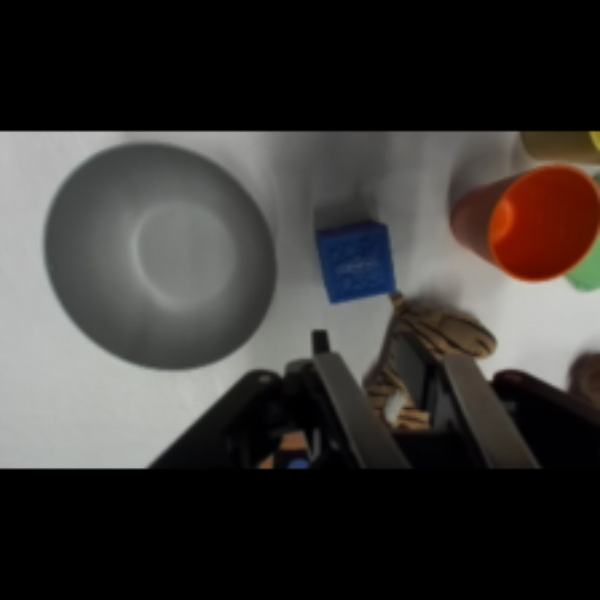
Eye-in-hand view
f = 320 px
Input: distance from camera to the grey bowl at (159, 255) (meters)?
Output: The camera sees the grey bowl at (159, 255) at a depth of 0.309 m.
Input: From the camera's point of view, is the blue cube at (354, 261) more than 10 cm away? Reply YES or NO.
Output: YES.
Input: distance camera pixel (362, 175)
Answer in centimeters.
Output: Pixel (362, 175) sits 29.3 cm from the camera.
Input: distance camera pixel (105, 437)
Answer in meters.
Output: Relative to the camera, pixel (105, 437) sits at a depth of 0.369 m.
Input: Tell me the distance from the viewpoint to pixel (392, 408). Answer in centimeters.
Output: The depth of pixel (392, 408) is 30.0 cm.
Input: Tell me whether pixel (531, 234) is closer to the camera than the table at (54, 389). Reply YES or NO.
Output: YES.
